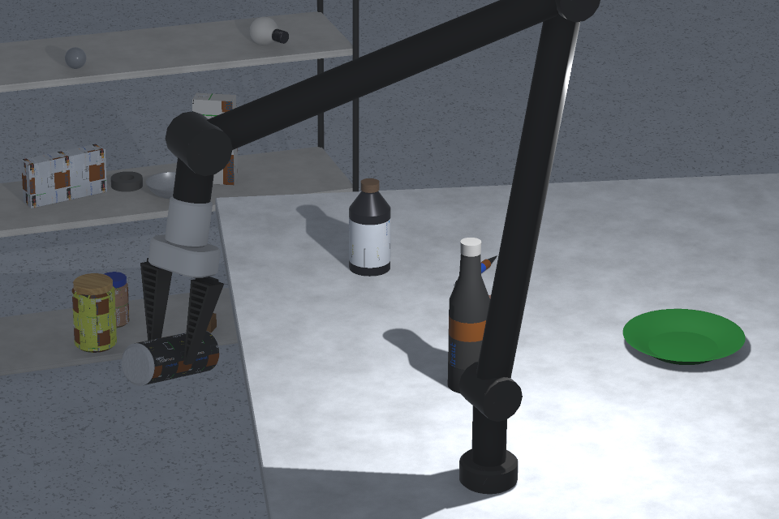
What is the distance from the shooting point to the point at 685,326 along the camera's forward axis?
12.996 ft

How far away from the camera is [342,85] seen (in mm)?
3179

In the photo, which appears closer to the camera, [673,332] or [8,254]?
[673,332]

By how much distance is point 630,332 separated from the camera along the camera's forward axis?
3916 millimetres

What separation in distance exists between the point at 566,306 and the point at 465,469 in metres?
0.61

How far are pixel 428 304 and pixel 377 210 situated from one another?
179mm

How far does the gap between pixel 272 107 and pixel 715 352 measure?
1024 millimetres

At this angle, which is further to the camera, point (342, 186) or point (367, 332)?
point (342, 186)

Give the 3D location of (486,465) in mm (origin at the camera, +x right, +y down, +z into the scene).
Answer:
(131, 280, 3492)

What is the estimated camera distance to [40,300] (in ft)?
18.36

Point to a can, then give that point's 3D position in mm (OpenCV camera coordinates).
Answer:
(166, 359), at (-274, 123, 3169)

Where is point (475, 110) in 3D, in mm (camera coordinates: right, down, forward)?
(224, -386, 6671)

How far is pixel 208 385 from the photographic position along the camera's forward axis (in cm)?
522.7

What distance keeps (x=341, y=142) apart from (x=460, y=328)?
109.19 inches

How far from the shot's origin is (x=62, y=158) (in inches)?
206.21

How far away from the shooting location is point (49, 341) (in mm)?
5375

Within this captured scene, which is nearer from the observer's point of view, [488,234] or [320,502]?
[320,502]

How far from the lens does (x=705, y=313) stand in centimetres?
397.0

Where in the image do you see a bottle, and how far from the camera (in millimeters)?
(369, 231), 4111 millimeters
